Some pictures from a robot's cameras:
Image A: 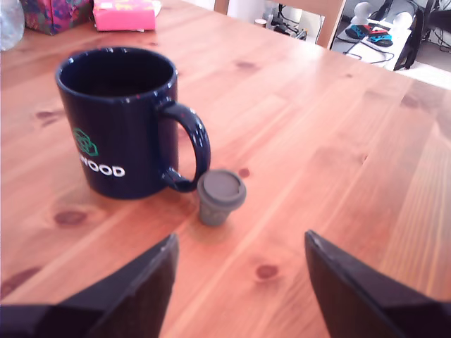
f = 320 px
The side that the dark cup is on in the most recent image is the left.
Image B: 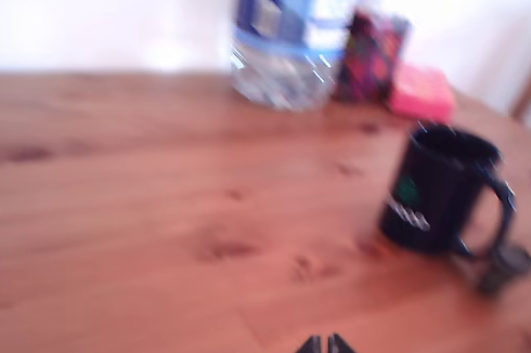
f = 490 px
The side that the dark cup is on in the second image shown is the right.
